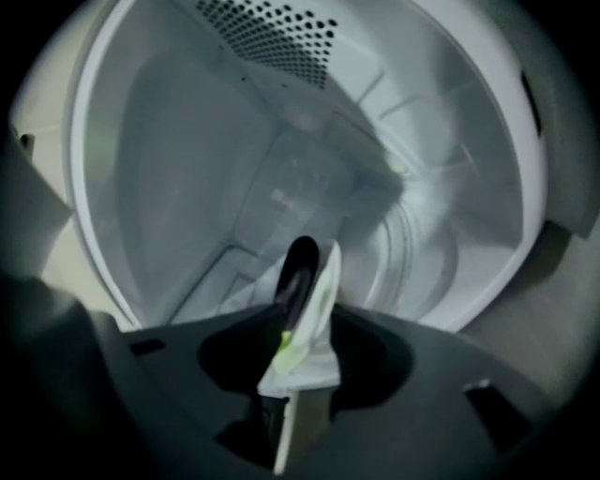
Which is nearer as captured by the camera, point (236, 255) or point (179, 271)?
point (179, 271)

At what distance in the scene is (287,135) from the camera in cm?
20.7

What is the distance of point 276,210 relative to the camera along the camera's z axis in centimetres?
27.8

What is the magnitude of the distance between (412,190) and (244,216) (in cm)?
28.2

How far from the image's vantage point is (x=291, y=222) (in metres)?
0.293

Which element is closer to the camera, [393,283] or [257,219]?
[393,283]

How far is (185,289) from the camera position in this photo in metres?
0.170

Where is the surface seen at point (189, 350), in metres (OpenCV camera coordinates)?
(-0.040, 0.040, 0.033)

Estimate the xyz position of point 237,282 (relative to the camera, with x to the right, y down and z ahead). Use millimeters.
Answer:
(-132, 93, 265)

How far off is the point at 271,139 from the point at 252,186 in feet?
0.299

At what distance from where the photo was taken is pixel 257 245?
0.320 m

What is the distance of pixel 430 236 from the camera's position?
0.071 m

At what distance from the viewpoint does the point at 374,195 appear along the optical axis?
0.161m

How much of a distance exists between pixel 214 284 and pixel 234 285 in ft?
0.142

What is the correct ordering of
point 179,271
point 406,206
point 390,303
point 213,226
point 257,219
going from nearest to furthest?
point 390,303
point 406,206
point 179,271
point 213,226
point 257,219

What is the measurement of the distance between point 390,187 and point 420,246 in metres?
0.091

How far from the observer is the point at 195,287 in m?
0.190
